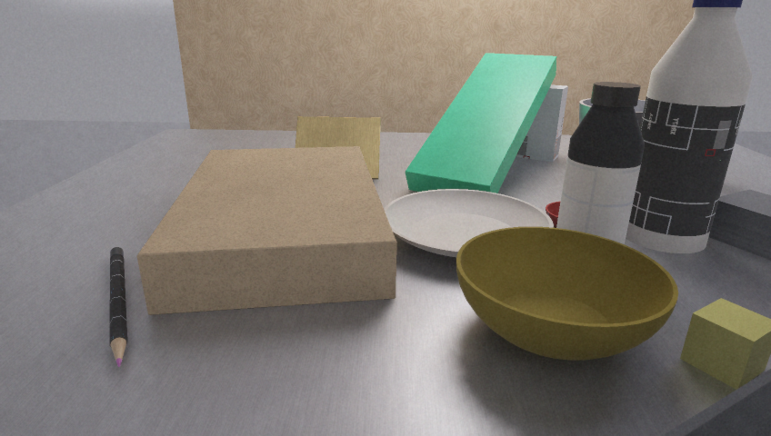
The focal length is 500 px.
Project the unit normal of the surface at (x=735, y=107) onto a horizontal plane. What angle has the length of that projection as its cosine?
1°

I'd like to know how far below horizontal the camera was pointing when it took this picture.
22°

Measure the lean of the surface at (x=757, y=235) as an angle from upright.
0°

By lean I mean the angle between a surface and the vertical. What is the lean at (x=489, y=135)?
65°

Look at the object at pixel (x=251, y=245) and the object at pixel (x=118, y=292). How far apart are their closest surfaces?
1 cm

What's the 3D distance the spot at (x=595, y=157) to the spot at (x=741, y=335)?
14 cm

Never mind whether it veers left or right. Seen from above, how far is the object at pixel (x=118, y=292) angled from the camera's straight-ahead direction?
27°

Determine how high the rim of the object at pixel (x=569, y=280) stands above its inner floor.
4 cm

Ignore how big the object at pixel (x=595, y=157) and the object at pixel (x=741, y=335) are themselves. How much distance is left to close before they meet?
9 cm

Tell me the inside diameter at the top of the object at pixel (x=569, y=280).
11 cm

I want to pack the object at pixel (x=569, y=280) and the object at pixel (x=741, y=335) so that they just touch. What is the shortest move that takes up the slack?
1 cm

